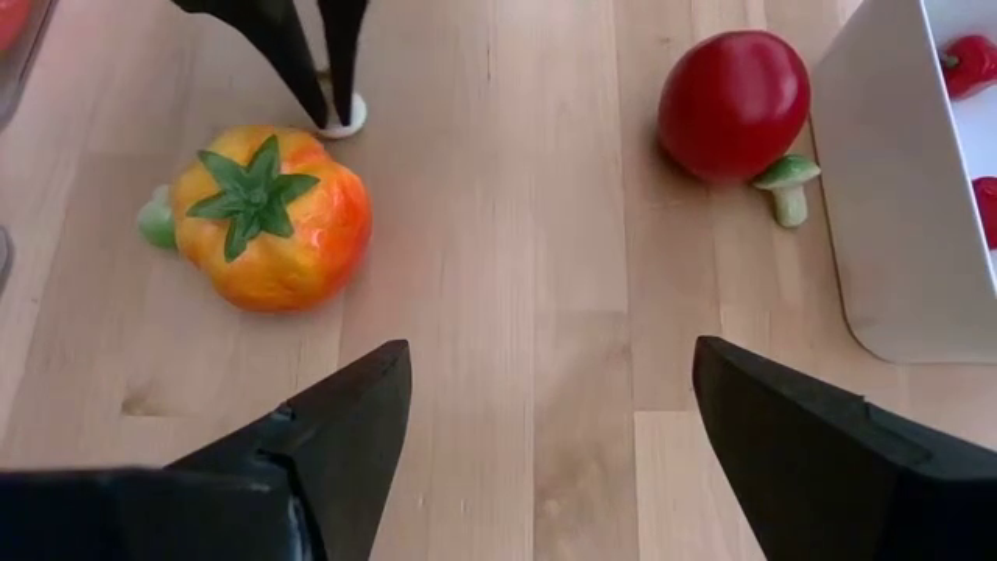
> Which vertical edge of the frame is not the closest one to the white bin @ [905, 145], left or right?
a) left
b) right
a)
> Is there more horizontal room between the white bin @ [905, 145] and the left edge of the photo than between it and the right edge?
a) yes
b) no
a)
